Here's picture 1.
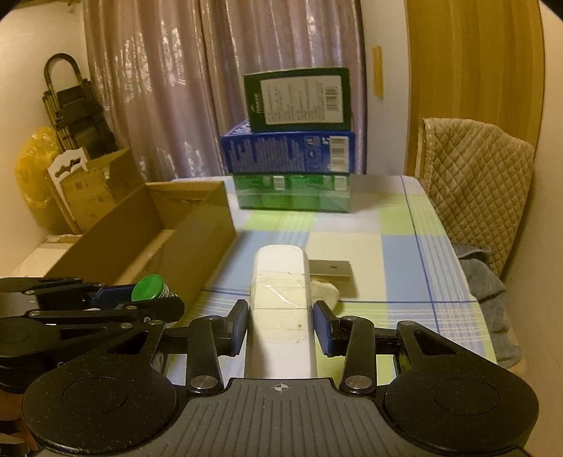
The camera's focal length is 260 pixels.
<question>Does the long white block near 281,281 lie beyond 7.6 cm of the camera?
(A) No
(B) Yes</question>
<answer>B</answer>
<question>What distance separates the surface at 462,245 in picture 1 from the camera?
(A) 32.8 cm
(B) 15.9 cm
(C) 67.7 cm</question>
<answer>C</answer>
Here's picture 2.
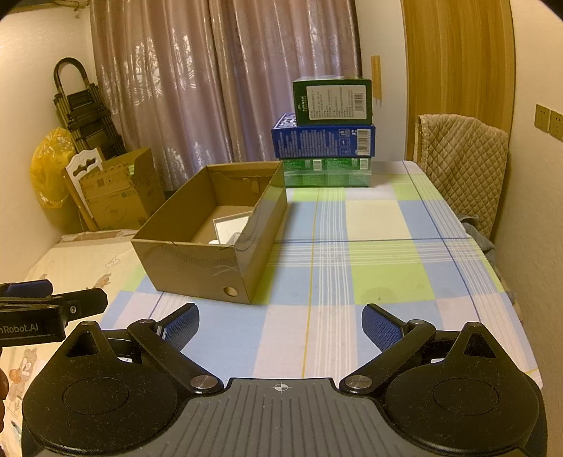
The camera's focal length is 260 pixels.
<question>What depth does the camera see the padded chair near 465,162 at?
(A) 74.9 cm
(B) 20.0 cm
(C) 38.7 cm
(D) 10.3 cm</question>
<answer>A</answer>
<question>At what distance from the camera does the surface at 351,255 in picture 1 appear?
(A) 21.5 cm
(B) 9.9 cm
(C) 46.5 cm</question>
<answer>C</answer>
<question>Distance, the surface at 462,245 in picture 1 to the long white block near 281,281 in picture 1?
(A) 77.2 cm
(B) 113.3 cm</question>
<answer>A</answer>
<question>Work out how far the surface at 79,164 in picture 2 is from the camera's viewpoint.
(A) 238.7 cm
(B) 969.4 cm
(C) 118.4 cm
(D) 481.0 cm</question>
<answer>C</answer>
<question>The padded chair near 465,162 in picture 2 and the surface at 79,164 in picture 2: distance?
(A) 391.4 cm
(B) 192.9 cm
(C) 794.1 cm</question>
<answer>B</answer>
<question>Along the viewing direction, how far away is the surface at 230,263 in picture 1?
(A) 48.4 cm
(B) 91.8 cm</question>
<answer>A</answer>
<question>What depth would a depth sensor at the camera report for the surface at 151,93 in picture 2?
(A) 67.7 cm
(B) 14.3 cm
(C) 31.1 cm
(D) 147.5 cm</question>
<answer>D</answer>
